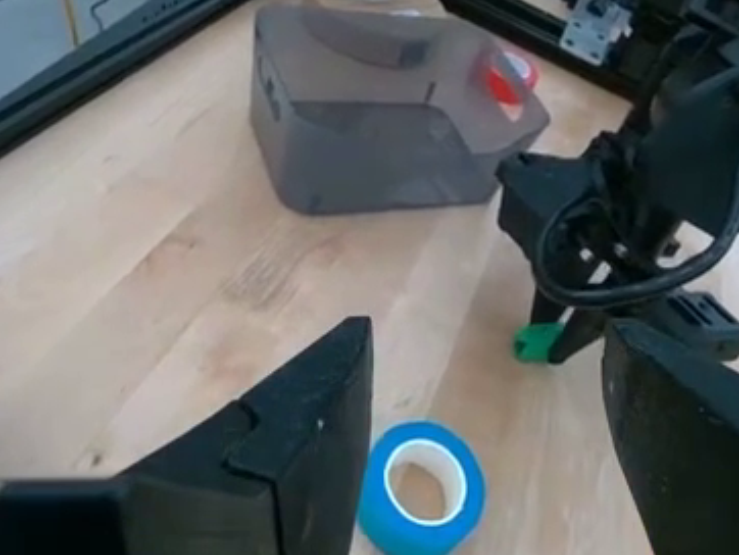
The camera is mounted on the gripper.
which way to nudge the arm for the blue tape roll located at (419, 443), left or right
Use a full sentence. In the photo, the blue tape roll located at (419, 443) is found to the left of the gripper.
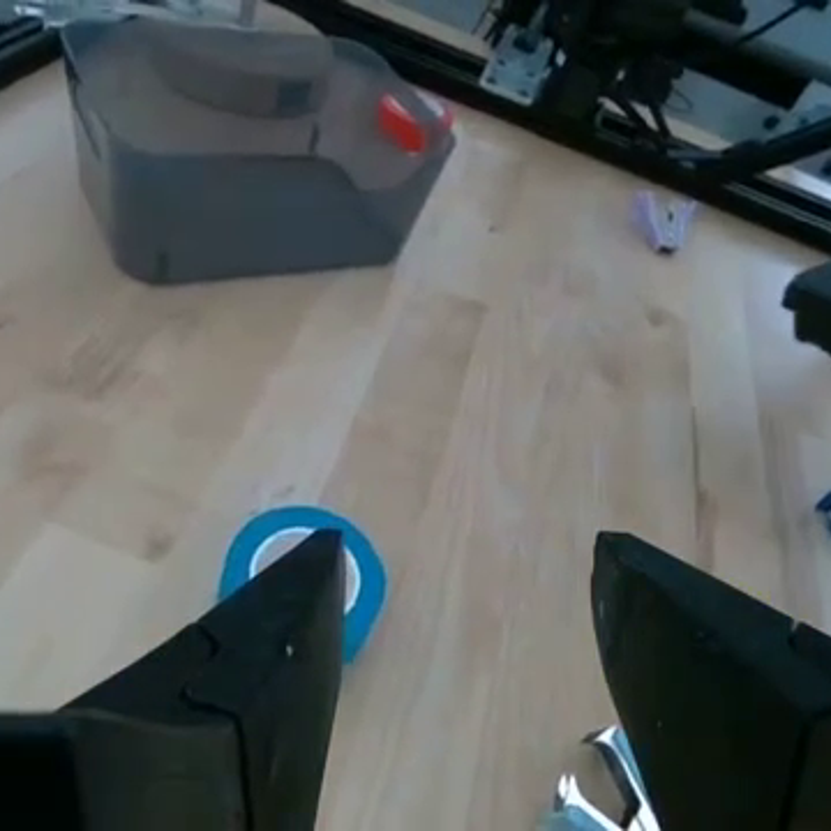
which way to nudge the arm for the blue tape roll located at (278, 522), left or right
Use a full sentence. In the photo, the blue tape roll located at (278, 522) is found to the left of the gripper.
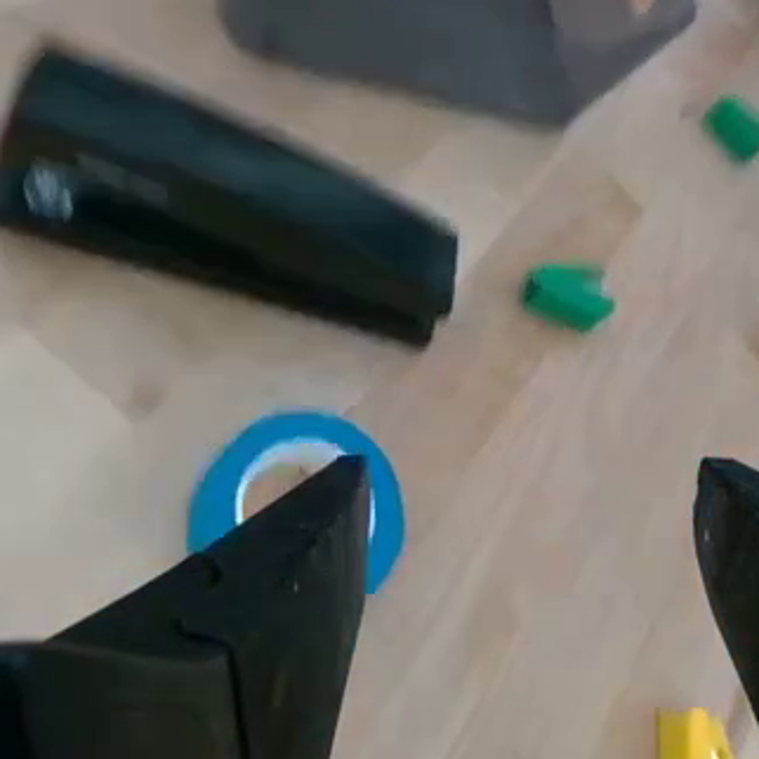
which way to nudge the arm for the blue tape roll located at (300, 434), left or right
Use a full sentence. In the photo, the blue tape roll located at (300, 434) is found to the left of the gripper.
